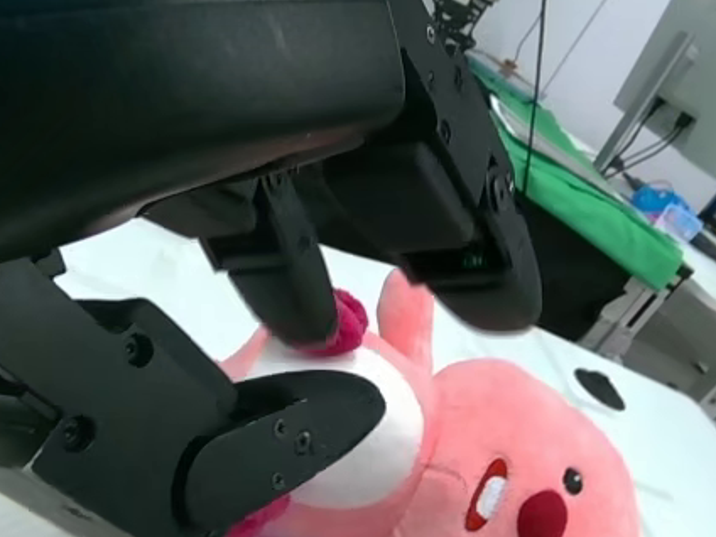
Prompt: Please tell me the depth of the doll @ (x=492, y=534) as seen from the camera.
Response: approximately 23.7 cm

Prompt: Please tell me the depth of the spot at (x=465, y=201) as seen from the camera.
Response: approximately 13.3 cm

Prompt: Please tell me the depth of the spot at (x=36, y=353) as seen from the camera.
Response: approximately 7.7 cm

